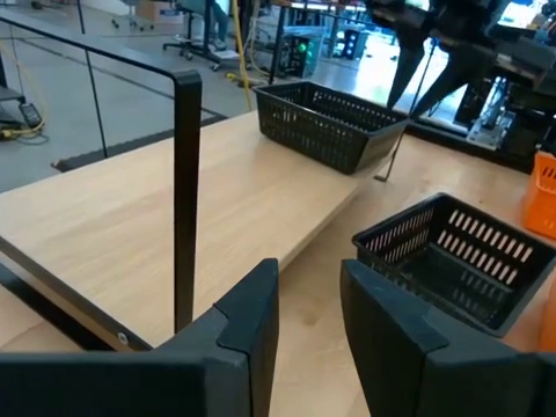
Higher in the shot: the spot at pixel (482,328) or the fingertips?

The fingertips.

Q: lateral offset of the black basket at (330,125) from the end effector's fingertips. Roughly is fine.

Right: 47 millimeters.

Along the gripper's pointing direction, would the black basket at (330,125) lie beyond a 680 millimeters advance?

No.

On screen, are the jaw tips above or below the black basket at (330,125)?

Below.

